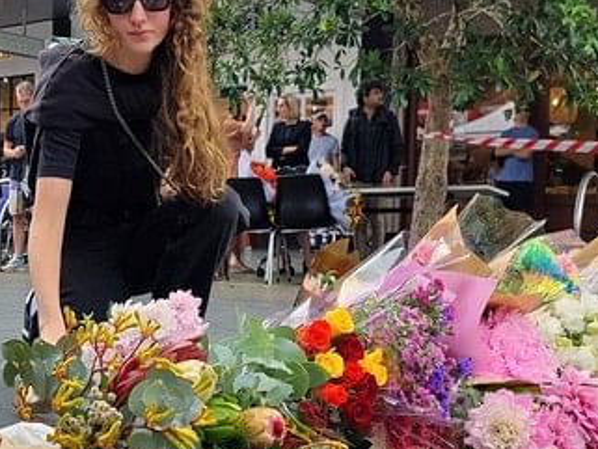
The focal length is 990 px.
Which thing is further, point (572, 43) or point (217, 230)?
point (572, 43)

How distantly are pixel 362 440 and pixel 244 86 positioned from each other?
503 cm

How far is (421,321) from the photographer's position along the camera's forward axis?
9.04 feet

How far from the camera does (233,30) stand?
24.3ft

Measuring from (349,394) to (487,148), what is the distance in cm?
1053

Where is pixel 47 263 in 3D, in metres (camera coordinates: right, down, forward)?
(-0.69, 0.11, 2.69)

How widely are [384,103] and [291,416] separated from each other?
890cm

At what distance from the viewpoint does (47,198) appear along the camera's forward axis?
279 cm

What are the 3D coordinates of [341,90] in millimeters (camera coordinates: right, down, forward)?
(614, -1955, 14704)

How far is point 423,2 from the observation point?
7429 millimetres

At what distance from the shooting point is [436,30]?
752 cm

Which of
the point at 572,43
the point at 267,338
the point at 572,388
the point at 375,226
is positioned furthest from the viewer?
the point at 375,226

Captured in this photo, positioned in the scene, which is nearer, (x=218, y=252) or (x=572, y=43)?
(x=218, y=252)

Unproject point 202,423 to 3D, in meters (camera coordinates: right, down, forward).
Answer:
(-0.22, 0.45, 2.23)

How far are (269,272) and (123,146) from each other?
5984 millimetres

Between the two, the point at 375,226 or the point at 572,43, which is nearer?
the point at 572,43

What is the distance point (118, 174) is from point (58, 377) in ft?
3.66

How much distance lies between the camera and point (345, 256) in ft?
11.1

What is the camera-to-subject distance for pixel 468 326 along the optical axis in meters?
2.87

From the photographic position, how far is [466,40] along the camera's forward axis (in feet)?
23.4

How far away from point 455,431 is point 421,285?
1.39 feet

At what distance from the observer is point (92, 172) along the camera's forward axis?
3.13 m

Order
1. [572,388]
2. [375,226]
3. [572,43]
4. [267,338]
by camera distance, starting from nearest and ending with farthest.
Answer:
[267,338], [572,388], [572,43], [375,226]
